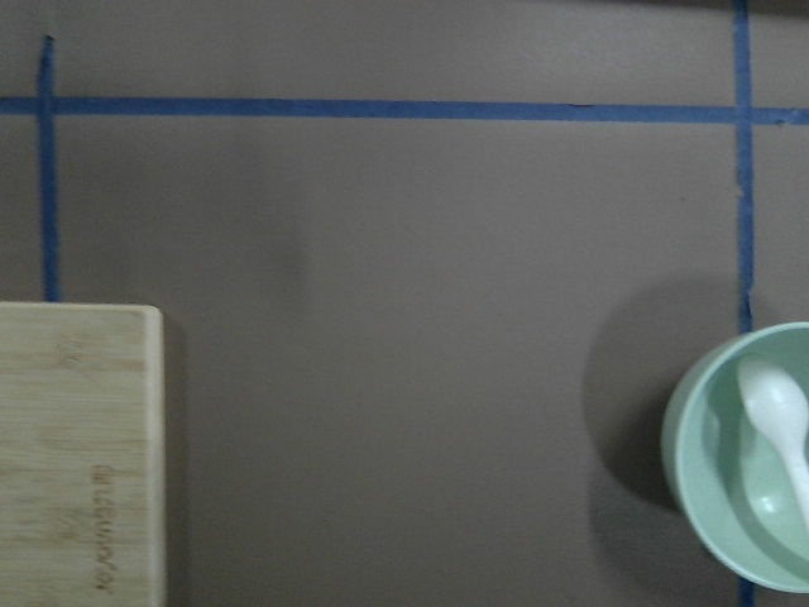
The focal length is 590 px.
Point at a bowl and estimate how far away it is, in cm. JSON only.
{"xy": [726, 474], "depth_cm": 33.8}
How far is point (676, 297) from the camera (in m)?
0.346
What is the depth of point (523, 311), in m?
0.343
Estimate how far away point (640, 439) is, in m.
0.346
